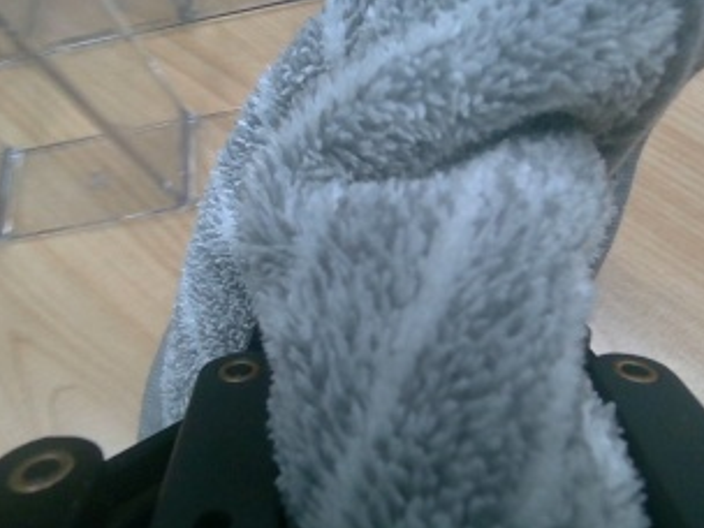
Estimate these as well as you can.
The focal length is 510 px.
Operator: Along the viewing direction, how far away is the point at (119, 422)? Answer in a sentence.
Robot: The camera is 16.9 centimeters from the point at (119, 422).
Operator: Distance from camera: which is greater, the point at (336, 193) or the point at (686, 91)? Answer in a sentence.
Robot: The point at (686, 91) is further.
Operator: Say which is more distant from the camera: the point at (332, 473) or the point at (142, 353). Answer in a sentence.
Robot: The point at (142, 353) lies farther out.
